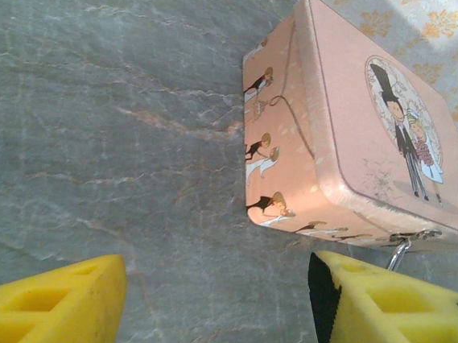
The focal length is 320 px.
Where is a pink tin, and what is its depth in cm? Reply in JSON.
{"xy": [357, 161], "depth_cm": 19.8}
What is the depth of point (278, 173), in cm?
22.4
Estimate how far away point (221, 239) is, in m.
0.22
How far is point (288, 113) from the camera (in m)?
0.23
